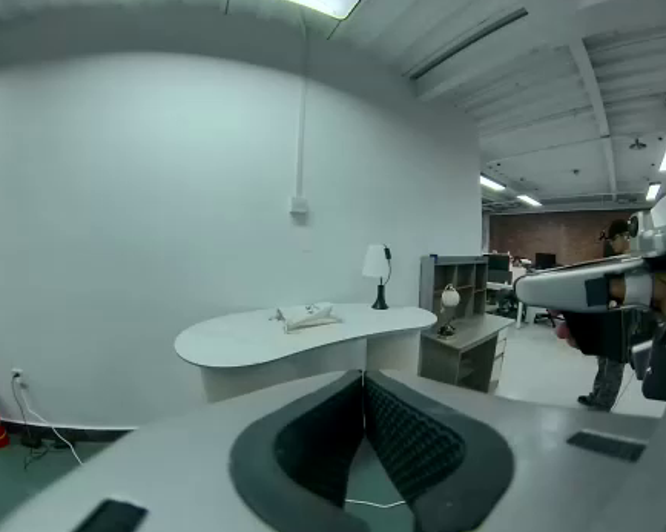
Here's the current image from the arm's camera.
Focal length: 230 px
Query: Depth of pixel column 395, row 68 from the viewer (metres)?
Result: around 1.480 metres
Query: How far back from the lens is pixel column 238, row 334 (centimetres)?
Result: around 89.1 centimetres
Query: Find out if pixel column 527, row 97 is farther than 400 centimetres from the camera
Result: no
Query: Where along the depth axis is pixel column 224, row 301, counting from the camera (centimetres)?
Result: around 116.2 centimetres
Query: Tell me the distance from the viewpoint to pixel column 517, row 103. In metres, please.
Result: around 1.595 metres
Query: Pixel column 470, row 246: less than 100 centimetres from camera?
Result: no
